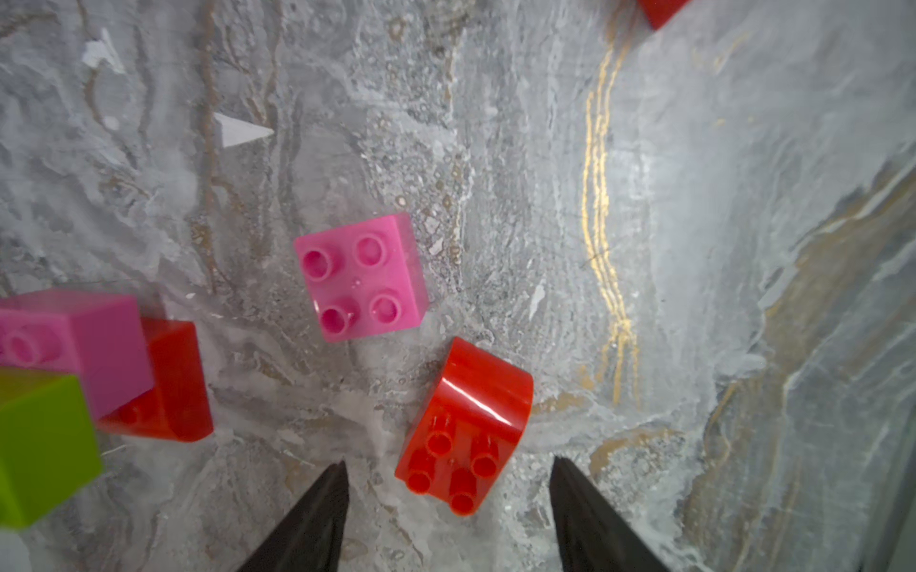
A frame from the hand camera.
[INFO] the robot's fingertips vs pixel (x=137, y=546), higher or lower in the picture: higher
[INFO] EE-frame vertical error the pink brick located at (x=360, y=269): 5.2 cm up
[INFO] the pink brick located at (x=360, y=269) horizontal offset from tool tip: 2.6 cm to the left
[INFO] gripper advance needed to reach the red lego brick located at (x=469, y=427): 0.9 cm
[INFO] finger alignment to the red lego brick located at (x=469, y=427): 0.6 cm to the right; 0.8 cm up
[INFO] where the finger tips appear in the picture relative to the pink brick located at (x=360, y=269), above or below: below
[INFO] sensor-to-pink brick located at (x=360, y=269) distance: 9.2 cm
